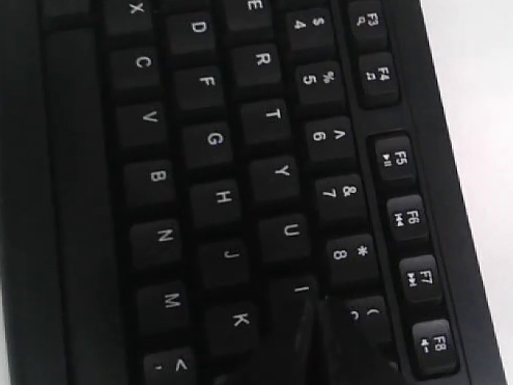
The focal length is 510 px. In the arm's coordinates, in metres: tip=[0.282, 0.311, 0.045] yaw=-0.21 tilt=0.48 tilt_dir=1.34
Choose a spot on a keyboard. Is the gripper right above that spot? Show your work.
Keyboard: at (186, 146)
Going straight down, the gripper lands at: (310, 349)
Gap right in the image ≈ -0.039 m
Gap up in the image ≈ 0.059 m
Image right, in the arm's axes = (cos(yaw), sin(yaw)) = (cos(-0.21), sin(-0.21)) = (0.978, -0.208)
Image up, in the arm's axes = (-sin(yaw), cos(yaw)) = (0.208, 0.978)
Move = gap right × image right + gap up × image up = -0.039 × (0.978, -0.208) + 0.059 × (0.208, 0.978) = (-0.026, 0.066) m
New position = tip + move = (0.282, 0.311) + (-0.026, 0.066) = (0.256, 0.377) m
Length of the move = √((-0.026)² + 0.066²) = 0.071 m
Lined up (within 0.02 m)? 0.071 ≥ 0.02, so no
